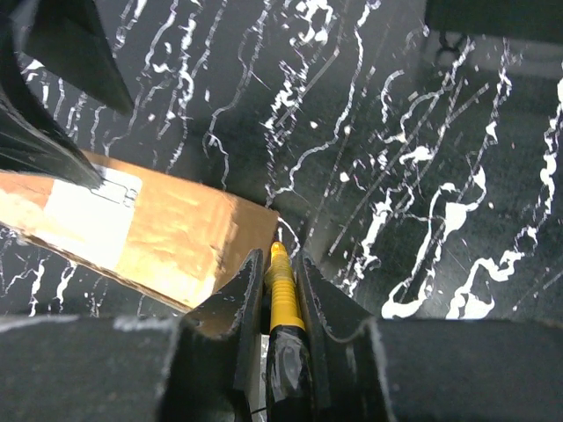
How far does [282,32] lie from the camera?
11.30 inches

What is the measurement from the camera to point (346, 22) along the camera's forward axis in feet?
0.889

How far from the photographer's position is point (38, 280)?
339 mm

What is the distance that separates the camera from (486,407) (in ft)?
0.095

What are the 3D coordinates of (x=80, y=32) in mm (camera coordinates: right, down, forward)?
(-131, -116, 218)

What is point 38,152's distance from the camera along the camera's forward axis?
197mm

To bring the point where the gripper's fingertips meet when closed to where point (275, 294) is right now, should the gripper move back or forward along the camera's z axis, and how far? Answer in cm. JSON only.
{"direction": "back", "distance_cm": 3.7}

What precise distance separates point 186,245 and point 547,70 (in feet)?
0.848

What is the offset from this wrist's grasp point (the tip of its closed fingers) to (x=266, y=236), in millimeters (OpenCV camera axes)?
(-12, -3, 98)

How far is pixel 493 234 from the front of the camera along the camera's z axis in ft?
0.732

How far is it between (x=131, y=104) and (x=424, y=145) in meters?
0.227

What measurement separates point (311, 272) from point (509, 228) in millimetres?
173

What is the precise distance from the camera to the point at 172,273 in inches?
8.17

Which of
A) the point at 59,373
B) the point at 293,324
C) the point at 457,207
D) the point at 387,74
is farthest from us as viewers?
the point at 387,74

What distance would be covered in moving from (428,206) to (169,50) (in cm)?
26.9

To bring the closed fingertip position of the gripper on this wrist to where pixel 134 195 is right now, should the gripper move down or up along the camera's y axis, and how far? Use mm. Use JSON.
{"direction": "up", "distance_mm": 32}

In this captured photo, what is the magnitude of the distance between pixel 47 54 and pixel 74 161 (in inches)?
3.39

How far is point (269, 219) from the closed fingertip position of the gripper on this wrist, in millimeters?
103

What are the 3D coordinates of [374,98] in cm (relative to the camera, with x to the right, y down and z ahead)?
(6.7, -8.7, 25.7)

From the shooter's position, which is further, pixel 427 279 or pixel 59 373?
pixel 427 279

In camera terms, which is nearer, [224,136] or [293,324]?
[293,324]

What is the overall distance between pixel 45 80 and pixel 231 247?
32.6cm

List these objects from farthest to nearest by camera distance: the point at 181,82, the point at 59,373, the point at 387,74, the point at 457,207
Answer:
1. the point at 181,82
2. the point at 387,74
3. the point at 457,207
4. the point at 59,373

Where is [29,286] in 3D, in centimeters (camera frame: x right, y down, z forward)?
(-25.7, 7.2, 34.2)

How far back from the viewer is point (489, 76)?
23.4 cm

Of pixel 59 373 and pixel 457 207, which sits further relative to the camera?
pixel 457 207

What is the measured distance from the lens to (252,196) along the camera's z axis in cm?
27.8
